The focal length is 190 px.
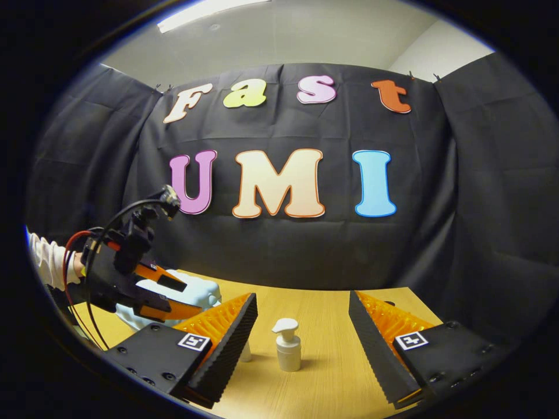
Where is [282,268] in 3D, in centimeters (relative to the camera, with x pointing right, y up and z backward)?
(0.8, -26.5, -70.7)

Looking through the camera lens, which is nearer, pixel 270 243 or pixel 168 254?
pixel 270 243

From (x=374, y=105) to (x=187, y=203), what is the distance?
1.032 metres

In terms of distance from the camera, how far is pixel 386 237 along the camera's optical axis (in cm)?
60.2

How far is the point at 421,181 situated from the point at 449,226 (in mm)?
254

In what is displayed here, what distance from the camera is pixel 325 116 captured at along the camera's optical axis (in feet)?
2.459

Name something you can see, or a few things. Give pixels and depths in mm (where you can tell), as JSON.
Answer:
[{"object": "white sleeve", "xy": [46, 262]}, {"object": "tube", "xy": [246, 351]}, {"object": "pump bottle", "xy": [287, 352], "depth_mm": 247}, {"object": "suitcase", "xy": [194, 291]}, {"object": "desk", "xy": [328, 379]}]

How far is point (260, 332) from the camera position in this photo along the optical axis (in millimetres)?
415

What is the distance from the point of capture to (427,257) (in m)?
0.564

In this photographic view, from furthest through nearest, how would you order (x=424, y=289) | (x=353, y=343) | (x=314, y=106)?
(x=314, y=106)
(x=424, y=289)
(x=353, y=343)

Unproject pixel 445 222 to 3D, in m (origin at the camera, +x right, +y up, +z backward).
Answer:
(0.672, -0.054, -0.541)

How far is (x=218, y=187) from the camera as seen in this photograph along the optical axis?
789mm

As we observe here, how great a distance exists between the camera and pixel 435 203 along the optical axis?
0.554 m

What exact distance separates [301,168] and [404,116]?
586mm

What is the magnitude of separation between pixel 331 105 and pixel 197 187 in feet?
2.523

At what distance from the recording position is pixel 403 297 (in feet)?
1.625

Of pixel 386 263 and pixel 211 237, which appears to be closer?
pixel 386 263

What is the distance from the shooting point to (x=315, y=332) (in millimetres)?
397
